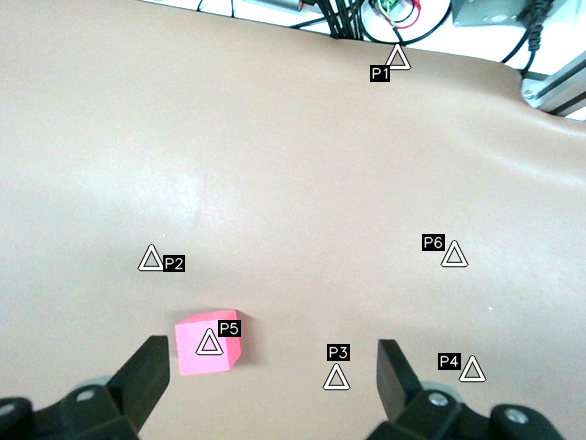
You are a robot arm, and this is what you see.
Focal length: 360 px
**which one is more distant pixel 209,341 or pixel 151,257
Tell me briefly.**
Pixel 151,257 is further.

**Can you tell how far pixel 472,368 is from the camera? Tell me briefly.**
Pixel 472,368 sits about 437 millimeters away.

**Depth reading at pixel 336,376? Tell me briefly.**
Around 452 millimeters.

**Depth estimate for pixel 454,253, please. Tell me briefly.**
The depth is 446 millimeters.

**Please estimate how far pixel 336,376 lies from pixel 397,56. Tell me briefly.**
It's about 423 millimeters.

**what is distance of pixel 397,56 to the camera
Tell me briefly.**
Roughly 464 millimeters from the viewpoint.

